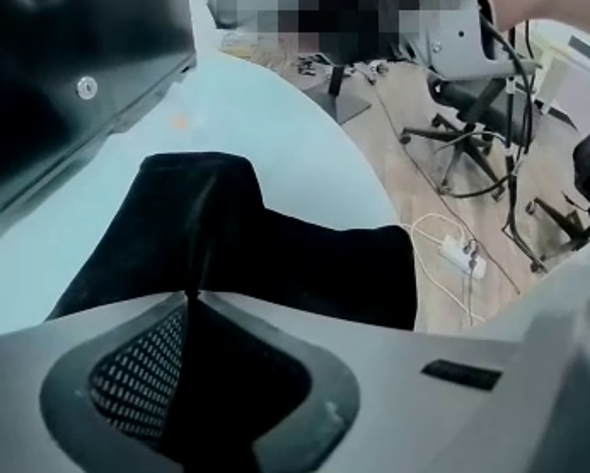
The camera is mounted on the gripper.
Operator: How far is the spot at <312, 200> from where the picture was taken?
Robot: About 0.22 metres from the camera.
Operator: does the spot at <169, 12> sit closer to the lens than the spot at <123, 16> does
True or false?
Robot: false
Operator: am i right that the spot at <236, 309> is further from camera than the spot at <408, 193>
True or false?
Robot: false
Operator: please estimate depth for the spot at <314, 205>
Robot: Maybe 0.22 metres.
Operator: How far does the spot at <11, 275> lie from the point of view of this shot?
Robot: Its depth is about 0.13 metres.
